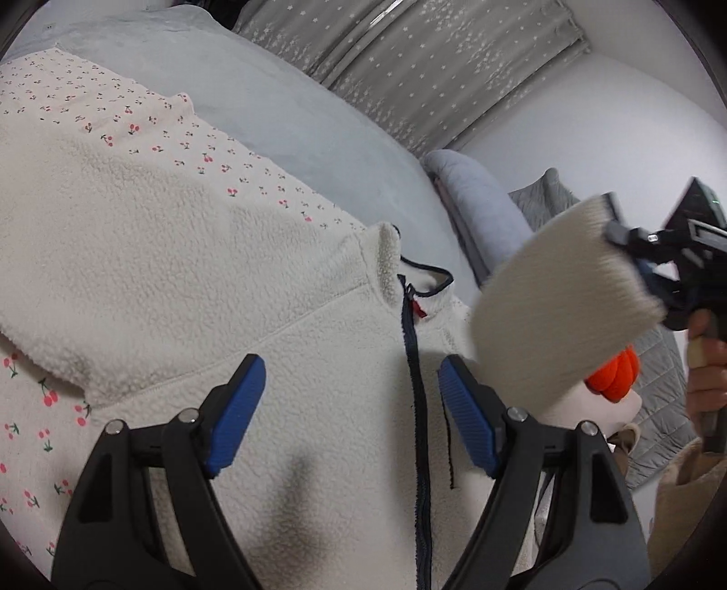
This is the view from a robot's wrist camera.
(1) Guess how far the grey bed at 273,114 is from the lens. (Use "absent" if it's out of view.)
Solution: The depth is 47.2 centimeters.
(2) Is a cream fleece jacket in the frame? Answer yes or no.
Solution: yes
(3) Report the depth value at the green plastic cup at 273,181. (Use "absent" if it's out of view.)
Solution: absent
